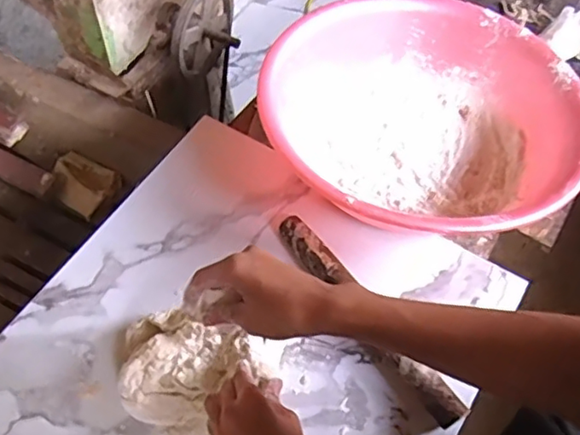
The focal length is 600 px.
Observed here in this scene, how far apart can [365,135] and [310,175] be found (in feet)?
0.678

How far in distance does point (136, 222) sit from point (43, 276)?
1.654 feet

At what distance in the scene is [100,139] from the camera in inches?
46.07

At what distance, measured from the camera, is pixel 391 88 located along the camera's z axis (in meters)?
0.910

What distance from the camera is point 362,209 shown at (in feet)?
2.168

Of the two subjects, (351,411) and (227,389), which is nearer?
(227,389)

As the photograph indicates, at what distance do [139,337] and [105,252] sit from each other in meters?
0.141

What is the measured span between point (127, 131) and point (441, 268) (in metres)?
0.652

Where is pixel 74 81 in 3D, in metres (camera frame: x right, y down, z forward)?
(-0.436, -0.275, 1.187)

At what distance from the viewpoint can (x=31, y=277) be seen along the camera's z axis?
45.73 inches

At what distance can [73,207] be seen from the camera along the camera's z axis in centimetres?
121.3

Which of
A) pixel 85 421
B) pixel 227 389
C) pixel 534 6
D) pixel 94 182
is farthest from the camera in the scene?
pixel 94 182

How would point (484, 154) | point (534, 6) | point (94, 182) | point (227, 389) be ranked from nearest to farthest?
1. point (227, 389)
2. point (484, 154)
3. point (534, 6)
4. point (94, 182)

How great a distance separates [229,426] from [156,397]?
0.134 metres

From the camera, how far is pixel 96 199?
3.954 ft

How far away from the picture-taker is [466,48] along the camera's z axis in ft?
2.918

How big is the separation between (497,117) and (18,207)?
3.119 ft

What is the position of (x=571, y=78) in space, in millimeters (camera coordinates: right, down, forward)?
(369, -182, 796)

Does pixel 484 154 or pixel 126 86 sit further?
pixel 126 86

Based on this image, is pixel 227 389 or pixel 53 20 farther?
pixel 53 20

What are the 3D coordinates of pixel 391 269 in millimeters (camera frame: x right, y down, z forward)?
(127, 66, 757)

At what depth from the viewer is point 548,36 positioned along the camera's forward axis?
91.9 cm

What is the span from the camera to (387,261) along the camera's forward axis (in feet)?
2.505
